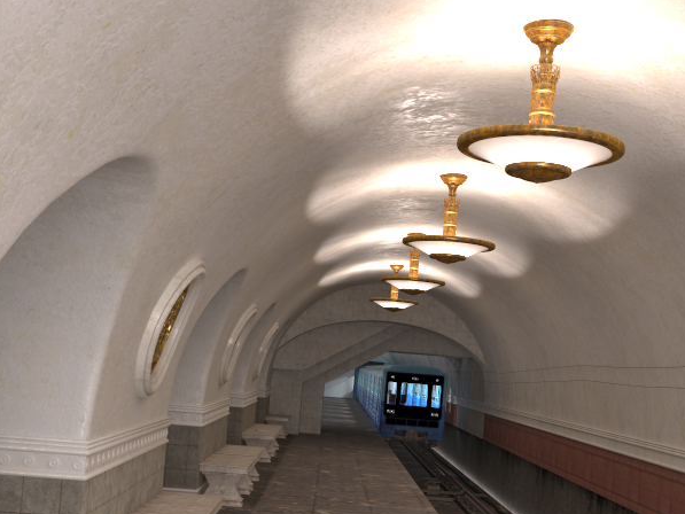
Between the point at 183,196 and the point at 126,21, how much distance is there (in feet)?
8.97

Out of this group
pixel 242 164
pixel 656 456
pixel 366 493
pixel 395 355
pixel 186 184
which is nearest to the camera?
pixel 186 184

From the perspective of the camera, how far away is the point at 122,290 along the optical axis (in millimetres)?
6565

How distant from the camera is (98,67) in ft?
13.1

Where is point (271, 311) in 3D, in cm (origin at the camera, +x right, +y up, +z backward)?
(-125, -97, -1795)

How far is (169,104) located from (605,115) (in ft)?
13.2

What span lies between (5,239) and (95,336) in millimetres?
2568

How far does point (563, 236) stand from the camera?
40.1ft

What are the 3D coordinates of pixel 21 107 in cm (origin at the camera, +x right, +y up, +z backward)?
(-112, 52, -363)

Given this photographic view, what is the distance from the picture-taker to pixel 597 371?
580 inches

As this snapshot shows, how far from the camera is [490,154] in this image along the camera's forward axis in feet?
20.2

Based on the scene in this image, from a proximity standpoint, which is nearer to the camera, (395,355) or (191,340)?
(191,340)

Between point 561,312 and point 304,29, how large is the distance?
10.8 meters

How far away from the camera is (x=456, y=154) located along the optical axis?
10.00 m

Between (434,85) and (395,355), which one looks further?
(395,355)

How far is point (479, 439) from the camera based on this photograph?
27168 millimetres

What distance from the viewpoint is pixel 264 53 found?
5.36m

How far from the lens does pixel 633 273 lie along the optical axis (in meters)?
11.2

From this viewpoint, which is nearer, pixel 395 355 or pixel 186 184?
pixel 186 184

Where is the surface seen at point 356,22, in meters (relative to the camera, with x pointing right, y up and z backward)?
(0.08, 1.27, -5.64)

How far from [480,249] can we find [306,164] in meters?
2.89

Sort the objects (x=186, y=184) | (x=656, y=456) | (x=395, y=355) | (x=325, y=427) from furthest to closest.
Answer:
(x=395, y=355), (x=325, y=427), (x=656, y=456), (x=186, y=184)

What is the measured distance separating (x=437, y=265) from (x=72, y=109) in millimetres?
15748
